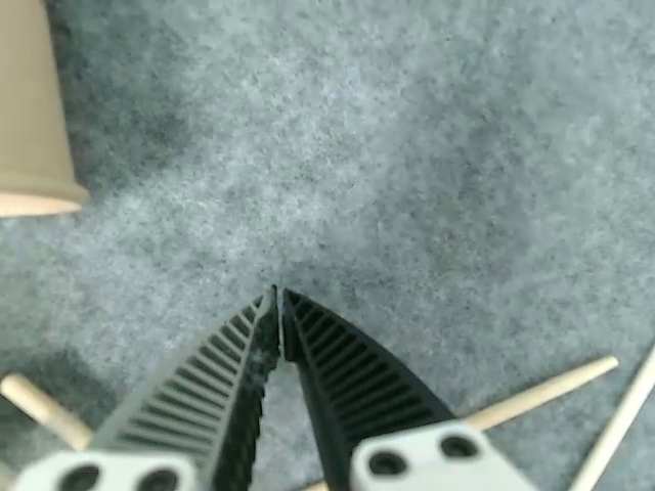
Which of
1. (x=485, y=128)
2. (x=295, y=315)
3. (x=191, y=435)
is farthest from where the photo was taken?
(x=485, y=128)

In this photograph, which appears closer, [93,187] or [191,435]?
[191,435]

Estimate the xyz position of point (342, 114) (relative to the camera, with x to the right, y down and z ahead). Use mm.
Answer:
(4, -37, 128)

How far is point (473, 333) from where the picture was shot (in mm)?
147

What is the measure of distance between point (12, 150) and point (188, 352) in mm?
50

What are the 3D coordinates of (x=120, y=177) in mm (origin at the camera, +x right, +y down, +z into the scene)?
(-54, -18, 120)

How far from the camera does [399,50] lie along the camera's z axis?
0.129 m

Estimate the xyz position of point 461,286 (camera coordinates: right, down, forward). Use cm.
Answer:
(4.1, 1.3, 14.3)

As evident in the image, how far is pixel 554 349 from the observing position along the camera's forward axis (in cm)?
15.5

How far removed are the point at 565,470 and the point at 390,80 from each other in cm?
14.7

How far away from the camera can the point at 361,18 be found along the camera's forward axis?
0.411ft

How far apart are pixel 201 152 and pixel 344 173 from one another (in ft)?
0.129

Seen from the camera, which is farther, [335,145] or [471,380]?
[471,380]

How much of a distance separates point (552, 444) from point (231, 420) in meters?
0.128

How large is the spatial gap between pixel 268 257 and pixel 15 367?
73 mm

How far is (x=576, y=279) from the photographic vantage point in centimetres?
15.2

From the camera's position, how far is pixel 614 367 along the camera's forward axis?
161 millimetres

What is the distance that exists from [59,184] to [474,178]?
0.107m

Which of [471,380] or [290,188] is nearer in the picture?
[290,188]

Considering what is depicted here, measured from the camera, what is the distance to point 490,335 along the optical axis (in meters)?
0.148

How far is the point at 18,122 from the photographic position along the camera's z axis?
0.074 meters

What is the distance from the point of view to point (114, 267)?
12.3 centimetres

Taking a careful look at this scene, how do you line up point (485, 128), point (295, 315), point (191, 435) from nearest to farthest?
point (191, 435) → point (295, 315) → point (485, 128)
